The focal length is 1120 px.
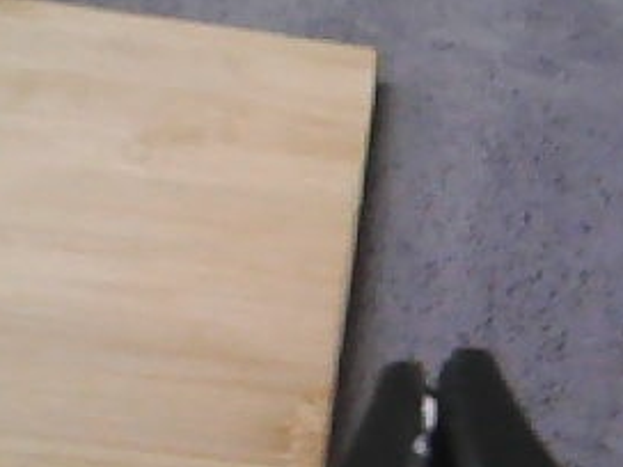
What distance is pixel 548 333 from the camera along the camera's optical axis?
0.329m

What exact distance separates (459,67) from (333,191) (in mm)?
140

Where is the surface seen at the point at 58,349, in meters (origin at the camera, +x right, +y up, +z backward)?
(-0.061, -0.027, -0.285)

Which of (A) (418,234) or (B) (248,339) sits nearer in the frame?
(B) (248,339)

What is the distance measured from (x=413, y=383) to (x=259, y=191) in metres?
0.243

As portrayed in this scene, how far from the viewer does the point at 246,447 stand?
10.37 inches

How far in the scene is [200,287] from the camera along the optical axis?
0.308 m

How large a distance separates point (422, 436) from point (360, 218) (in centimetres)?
27.3

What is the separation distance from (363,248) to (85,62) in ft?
0.408

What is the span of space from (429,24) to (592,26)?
8.1 centimetres

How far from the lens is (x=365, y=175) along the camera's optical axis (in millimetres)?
391

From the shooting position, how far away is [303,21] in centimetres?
48.9

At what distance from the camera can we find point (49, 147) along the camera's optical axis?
35.7 centimetres

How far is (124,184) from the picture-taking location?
345 millimetres

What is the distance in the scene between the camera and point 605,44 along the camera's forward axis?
1.649 ft

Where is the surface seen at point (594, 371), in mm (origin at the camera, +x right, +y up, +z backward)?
(80, -39, -317)

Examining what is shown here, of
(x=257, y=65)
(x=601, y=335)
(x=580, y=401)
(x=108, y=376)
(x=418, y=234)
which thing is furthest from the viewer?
(x=257, y=65)

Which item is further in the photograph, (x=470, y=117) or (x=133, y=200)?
(x=470, y=117)

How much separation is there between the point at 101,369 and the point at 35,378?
0.59 inches

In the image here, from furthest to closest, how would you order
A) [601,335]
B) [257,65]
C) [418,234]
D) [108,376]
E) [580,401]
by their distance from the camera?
[257,65], [418,234], [601,335], [580,401], [108,376]

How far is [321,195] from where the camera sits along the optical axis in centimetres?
35.0

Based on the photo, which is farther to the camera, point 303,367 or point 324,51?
point 324,51

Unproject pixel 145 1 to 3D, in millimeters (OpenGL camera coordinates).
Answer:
(-71, 100, -490)
